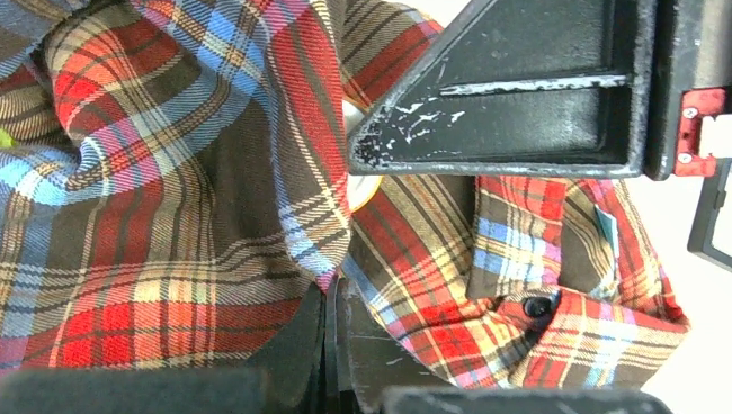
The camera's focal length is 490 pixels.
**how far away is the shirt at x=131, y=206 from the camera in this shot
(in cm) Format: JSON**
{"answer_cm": 14.7}

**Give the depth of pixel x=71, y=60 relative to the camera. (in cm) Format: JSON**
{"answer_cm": 13.7}

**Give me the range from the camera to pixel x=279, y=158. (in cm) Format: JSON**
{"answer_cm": 13.6}

